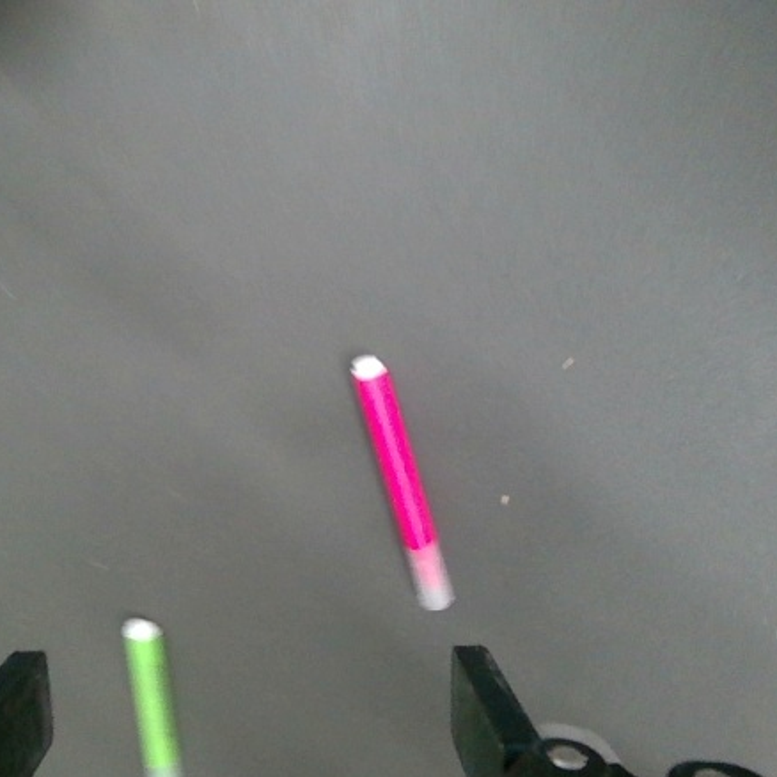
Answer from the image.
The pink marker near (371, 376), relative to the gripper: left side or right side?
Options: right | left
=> right
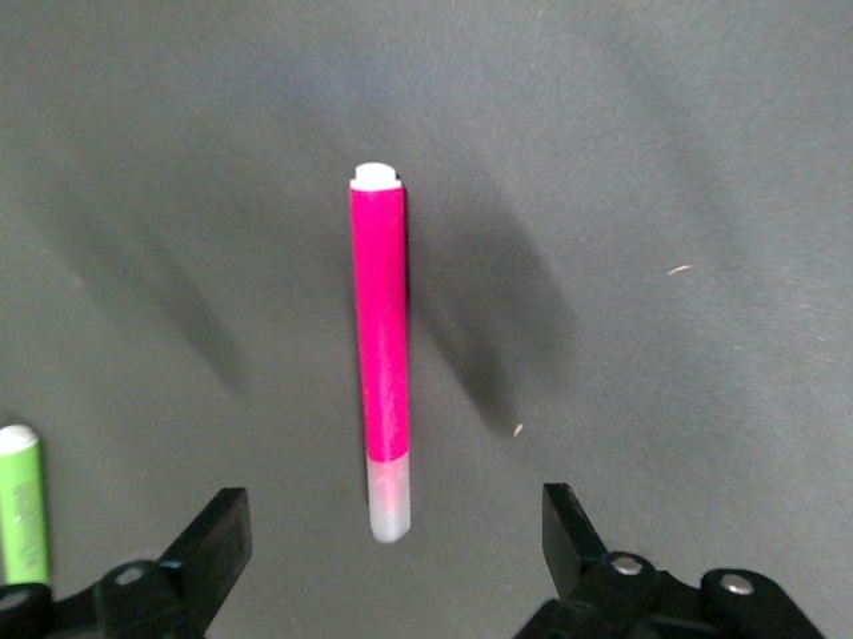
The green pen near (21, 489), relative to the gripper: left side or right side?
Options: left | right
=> left
